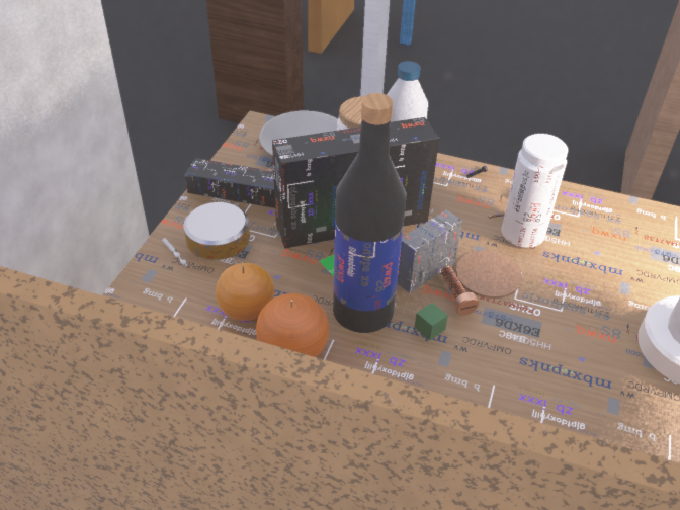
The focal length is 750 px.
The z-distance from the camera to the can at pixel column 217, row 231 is 0.981 meters.
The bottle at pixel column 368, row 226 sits 0.788 meters from the camera.
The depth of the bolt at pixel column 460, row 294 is 0.917 meters.
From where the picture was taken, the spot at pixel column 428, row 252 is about 0.930 meters away.
